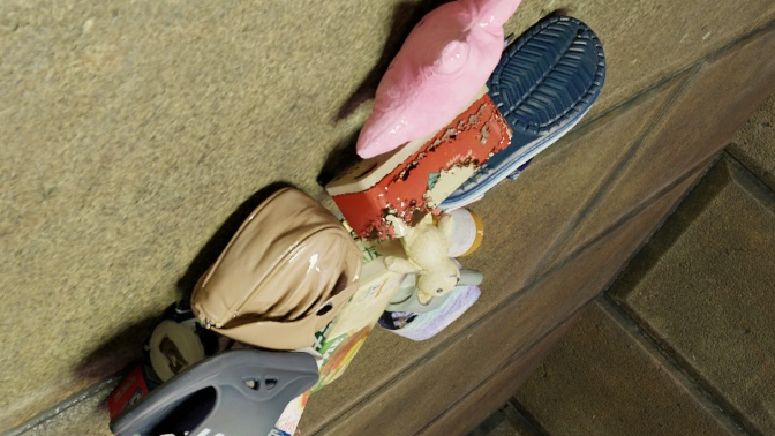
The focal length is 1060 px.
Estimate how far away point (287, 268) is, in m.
0.920
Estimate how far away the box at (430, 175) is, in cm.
97.9
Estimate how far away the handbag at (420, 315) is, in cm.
148.3
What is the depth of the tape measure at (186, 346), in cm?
95.6
